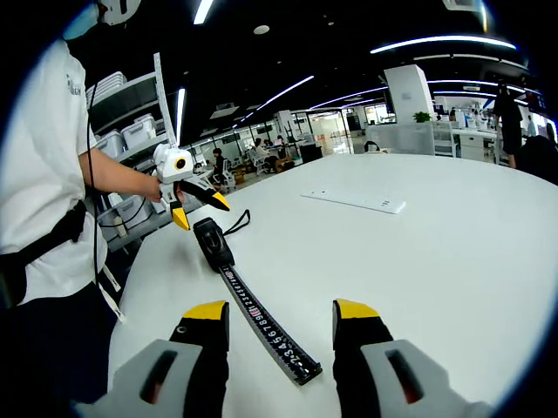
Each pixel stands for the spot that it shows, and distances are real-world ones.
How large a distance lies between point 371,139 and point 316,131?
489.6cm

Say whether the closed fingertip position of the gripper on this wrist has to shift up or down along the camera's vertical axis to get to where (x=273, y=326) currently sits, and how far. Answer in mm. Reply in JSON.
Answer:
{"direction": "down", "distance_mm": 53}

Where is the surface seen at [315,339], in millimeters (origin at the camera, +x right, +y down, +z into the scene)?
(32, 122, 149)

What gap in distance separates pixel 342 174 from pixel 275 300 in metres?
0.546

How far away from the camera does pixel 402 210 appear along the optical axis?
0.309 metres

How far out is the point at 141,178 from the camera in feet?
1.081

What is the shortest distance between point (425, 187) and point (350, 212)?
22.8cm

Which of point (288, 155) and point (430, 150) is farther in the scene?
point (288, 155)

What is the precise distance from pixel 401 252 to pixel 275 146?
205.66 inches

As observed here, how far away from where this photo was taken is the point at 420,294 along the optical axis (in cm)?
14.6

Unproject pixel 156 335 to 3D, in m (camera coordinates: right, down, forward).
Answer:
(-0.182, 0.174, 0.175)

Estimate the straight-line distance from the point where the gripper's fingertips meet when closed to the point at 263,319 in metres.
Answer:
0.077

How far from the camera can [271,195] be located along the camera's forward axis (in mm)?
638

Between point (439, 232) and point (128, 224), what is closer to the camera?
point (439, 232)

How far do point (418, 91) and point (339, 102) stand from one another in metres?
2.591

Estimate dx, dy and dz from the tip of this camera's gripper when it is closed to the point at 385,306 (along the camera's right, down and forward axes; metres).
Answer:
(0.104, 0.034, 0.028)

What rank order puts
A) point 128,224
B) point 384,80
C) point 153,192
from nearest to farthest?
point 153,192 < point 128,224 < point 384,80

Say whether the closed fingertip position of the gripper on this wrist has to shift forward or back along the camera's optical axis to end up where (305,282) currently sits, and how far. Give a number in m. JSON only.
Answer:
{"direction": "forward", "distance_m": 0.102}

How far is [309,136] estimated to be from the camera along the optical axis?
17.204 ft

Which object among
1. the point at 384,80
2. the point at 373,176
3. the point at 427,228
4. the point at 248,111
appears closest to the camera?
the point at 427,228

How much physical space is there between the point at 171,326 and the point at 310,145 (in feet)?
16.906

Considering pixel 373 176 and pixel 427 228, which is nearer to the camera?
pixel 427 228

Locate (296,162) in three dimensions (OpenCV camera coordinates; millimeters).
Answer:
(351, -1383, 4685)

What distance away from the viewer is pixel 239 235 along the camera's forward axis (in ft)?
1.355

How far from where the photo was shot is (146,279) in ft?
1.067

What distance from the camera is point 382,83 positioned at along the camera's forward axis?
148.77 inches

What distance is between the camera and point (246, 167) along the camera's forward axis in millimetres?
5291
